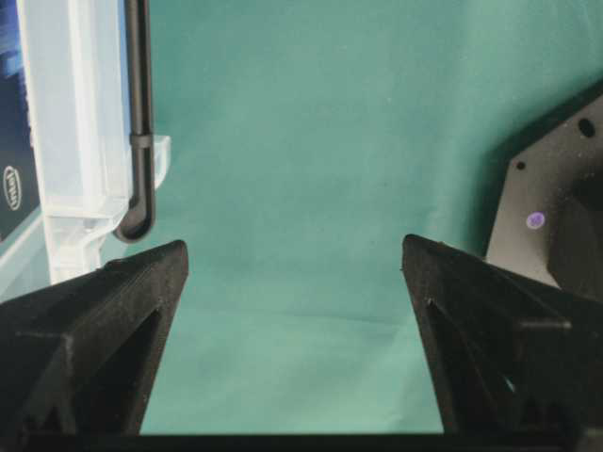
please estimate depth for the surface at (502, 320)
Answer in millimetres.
Around 103 mm.
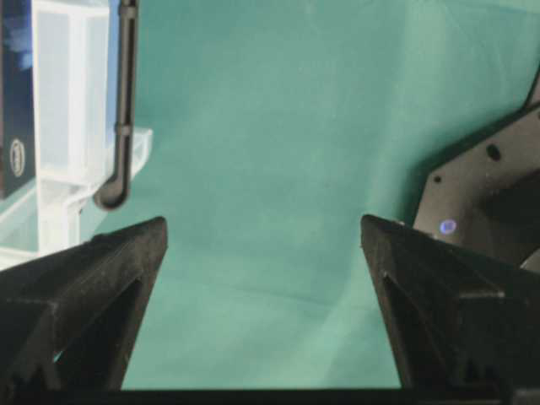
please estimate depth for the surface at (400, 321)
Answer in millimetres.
Around 130 mm.
